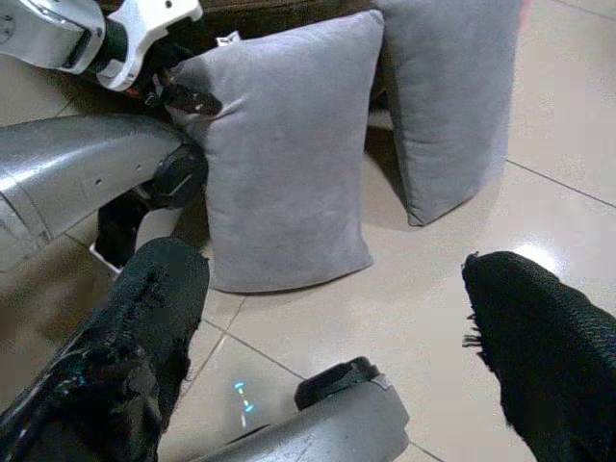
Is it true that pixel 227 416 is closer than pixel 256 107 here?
No

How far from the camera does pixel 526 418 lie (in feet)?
0.256

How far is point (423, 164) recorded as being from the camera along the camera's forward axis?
0.620m

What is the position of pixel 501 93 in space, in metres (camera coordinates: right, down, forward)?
(0.291, -0.203, 0.585)

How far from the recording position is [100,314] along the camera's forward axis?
0.067 metres

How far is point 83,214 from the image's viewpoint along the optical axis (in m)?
0.353

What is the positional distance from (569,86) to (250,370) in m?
0.899

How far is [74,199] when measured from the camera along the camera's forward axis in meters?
0.336

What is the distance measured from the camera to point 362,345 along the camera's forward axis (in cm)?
63.2

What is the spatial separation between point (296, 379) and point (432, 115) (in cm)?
44.5

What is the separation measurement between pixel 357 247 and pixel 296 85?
0.299 metres

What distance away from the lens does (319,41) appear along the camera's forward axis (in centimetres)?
41.8

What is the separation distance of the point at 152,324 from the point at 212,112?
37.6 cm

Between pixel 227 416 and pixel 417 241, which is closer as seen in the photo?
pixel 227 416

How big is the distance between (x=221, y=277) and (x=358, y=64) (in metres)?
0.358

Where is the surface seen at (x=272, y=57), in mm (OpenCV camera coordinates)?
(-36, -176, 400)

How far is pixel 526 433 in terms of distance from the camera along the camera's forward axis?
7.9 centimetres

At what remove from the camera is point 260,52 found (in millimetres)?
395

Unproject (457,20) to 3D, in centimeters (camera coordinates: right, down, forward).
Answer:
(18.6, -25.9, 48.5)

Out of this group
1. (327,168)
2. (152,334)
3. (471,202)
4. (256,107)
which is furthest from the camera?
(471,202)

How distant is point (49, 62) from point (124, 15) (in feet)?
0.251

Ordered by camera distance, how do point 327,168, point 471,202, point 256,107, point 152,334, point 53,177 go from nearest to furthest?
point 152,334 < point 53,177 < point 256,107 < point 327,168 < point 471,202

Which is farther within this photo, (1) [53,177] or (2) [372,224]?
(2) [372,224]
